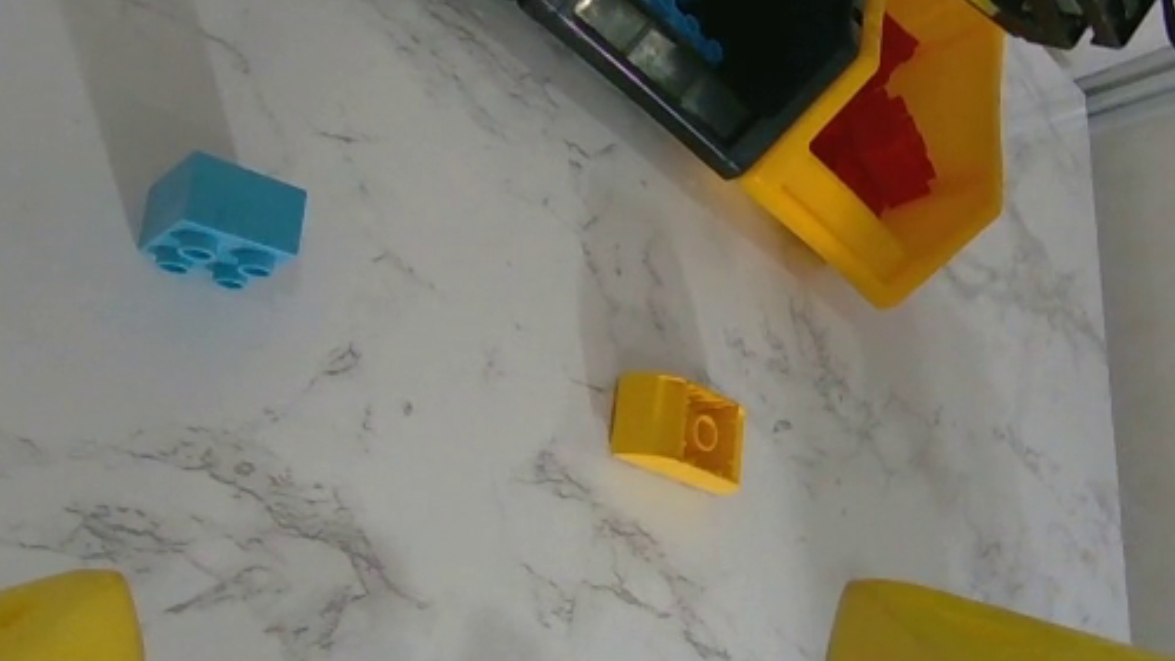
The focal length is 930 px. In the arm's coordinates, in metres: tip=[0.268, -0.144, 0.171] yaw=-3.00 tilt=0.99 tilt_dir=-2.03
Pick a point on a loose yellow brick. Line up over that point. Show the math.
Loose yellow brick: pixel (678, 428)
Spot straight below the gripper: (41, 584)
Error right in the image ≈ 0.205 m
Error up in the image ≈ 0.055 m
Image right, in the arm's axes = (cos(yaw), sin(yaw)) = (cos(-3.00), sin(-3.00)) = (-0.990, -0.141)
Image up, in the arm's axes = (-sin(yaw), cos(yaw)) = (0.141, -0.990)
Move = error right × image right + error up × image up = 0.205 × (-0.990, -0.141) + 0.055 × (0.141, -0.990) = (-0.195, -0.083) m
Target = tip + move = (0.268, -0.144) + (-0.195, -0.083) = (0.073, -0.227) m
Length of the move = √((-0.195)² + (-0.083)²) = 0.212 m
Lined up before the move (within 0.02 m)? 0.212 ≥ 0.02, so no
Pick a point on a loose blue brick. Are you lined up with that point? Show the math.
Loose blue brick: pixel (225, 218)
Spot straight below the gripper: (41, 584)
Error right in the image ≈ 0.024 m
Error up in the image ≈ 0.089 m
Image right, in the arm's axes = (cos(yaw), sin(yaw)) = (cos(-3.00), sin(-3.00)) = (-0.990, -0.141)
Image up, in the arm's axes = (-sin(yaw), cos(yaw)) = (0.141, -0.990)
Move = error right × image right + error up × image up = 0.024 × (-0.990, -0.141) + 0.089 × (0.141, -0.990) = (-0.011, -0.091) m
Target = tip + move = (0.268, -0.144) + (-0.011, -0.091) = (0.257, -0.235) m
Length of the move = √((-0.011)² + (-0.091)²) = 0.092 m
Lined up (within 0.02 m)? 0.092 ≥ 0.02, so no
